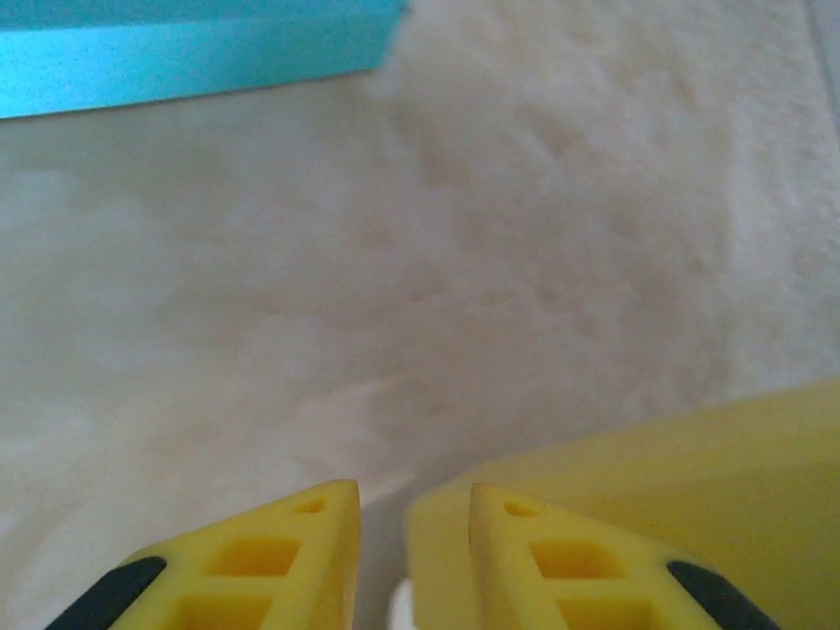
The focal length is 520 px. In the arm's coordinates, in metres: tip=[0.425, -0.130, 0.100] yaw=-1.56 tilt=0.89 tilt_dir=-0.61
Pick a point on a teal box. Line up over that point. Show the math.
Teal box: pixel (74, 55)
Spot straight below the gripper: (258, 477)
Offset right in the picture ≈ -0.064 m
Offset up in the picture ≈ 0.107 m
Picture right, in the arm's axes = (cos(yaw), sin(yaw)) = (cos(-1.56), sin(-1.56)) = (0.011, -1.000)
Picture up, in the arm's axes = (-sin(yaw), cos(yaw)) = (1.000, 0.011)
Move = offset right × picture right + offset up × picture up = -0.064 × (0.011, -1.000) + 0.107 × (1.000, 0.011) = (0.106, 0.065) m
Target = tip + move = (0.425, -0.130) + (0.106, 0.065) = (0.531, -0.065) m
Distance to move = √(0.106² + 0.065²) = 0.124 m
Lined up before the move (within 0.02 m)? 0.124 ≥ 0.02, so no
